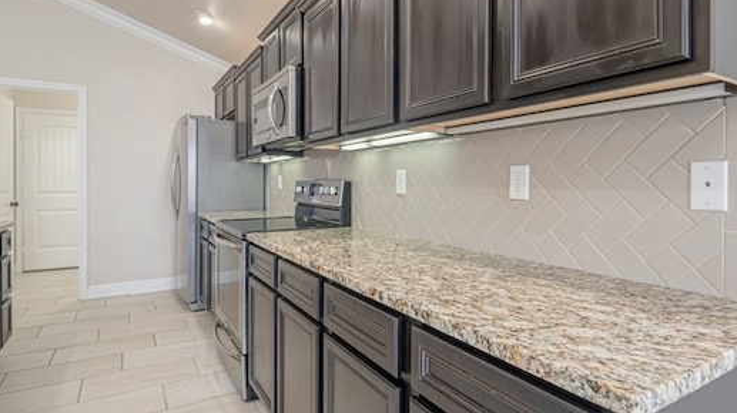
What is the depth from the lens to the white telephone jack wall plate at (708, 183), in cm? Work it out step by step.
Edge pixels: (708, 160), (708, 211)
Real size across the line of sight ~ 11.7 cm
Size in the image = 211 - 160 = 51 px
Focal length ~ 420 px
Distance from the camera = focal length * real size / size in the image = 420 * 11.7 / 51 = 96.4 cm
